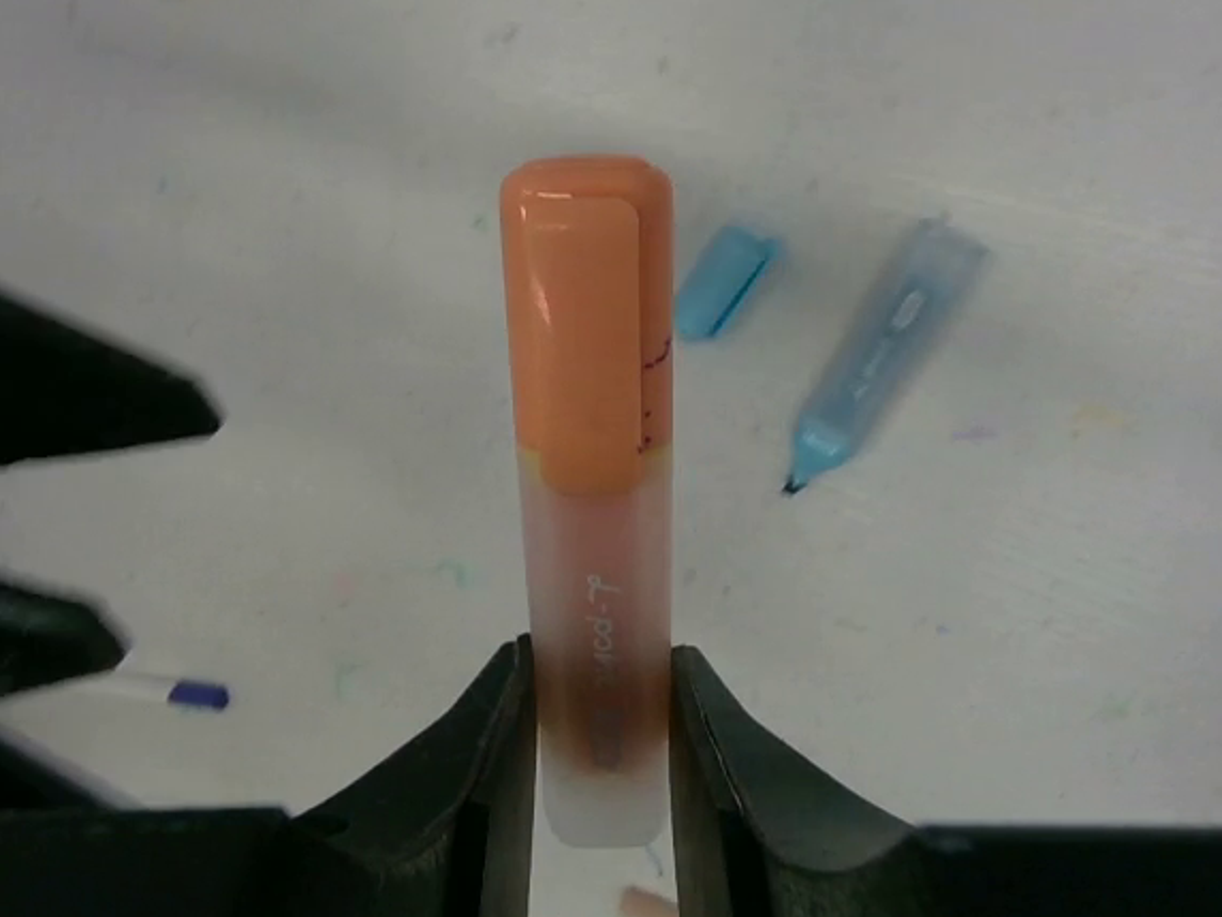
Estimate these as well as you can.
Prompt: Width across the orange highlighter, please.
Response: 0.9 in

